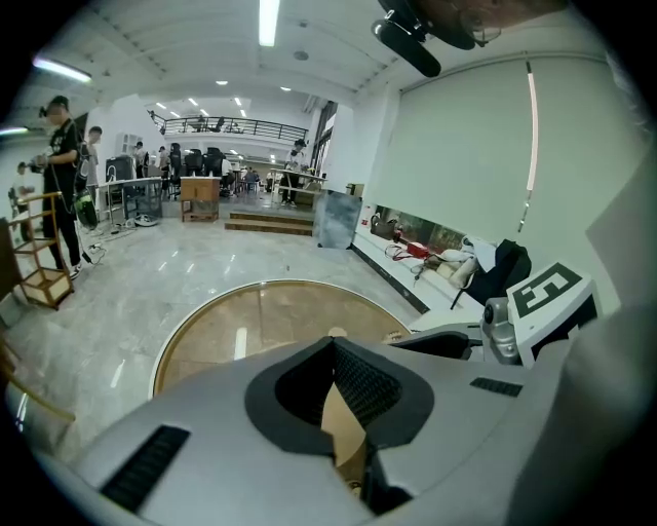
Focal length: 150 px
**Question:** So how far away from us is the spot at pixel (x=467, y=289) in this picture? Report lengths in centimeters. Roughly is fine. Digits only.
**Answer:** 83

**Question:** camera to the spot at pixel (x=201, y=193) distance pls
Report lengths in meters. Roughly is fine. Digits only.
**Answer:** 1.91

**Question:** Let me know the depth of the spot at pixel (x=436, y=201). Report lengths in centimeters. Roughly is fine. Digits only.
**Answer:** 126

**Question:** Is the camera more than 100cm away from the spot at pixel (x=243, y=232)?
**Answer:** yes

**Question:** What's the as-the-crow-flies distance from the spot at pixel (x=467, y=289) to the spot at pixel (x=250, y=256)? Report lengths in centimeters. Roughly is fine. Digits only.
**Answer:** 188

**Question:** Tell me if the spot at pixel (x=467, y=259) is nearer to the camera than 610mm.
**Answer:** no

